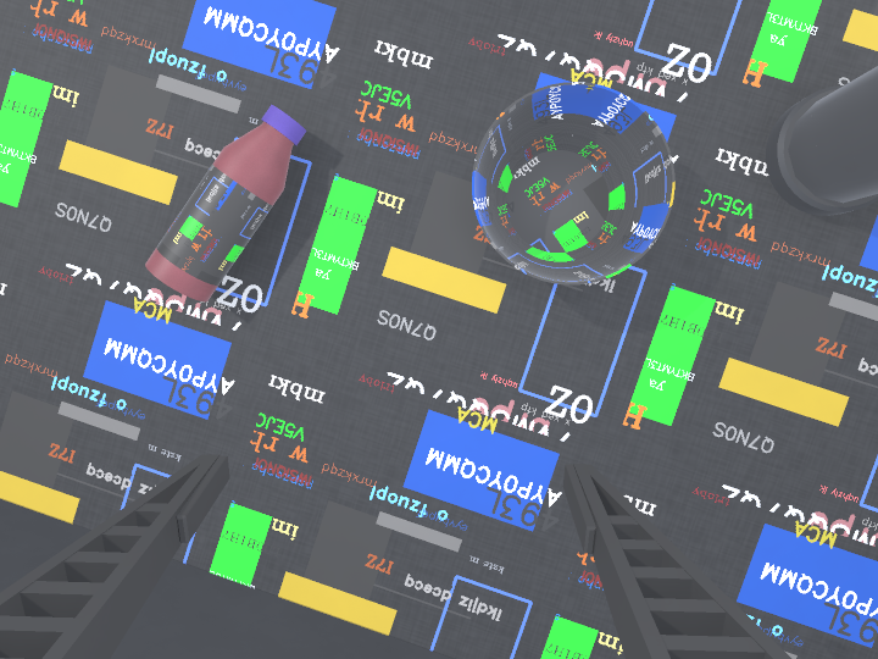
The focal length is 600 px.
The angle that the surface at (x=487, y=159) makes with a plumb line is 17 deg.
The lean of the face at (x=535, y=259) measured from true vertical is 26 deg.
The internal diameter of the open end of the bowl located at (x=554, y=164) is 13 centimeters.
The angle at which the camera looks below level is 86 deg.
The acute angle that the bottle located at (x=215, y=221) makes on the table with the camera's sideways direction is 54 deg.
